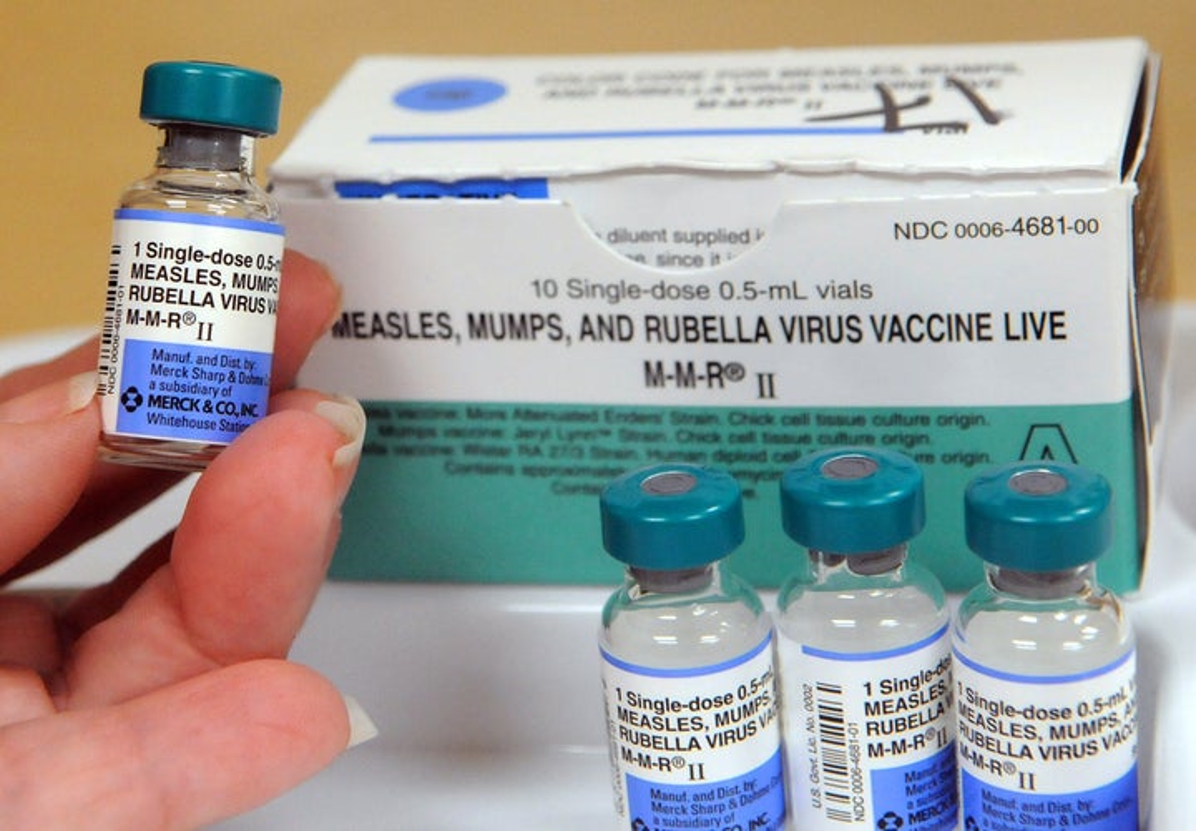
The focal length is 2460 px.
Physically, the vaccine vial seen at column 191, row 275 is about 0.040 m in length.
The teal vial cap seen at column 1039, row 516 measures 0.014 m across.
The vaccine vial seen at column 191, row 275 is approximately 0.017 m in width.
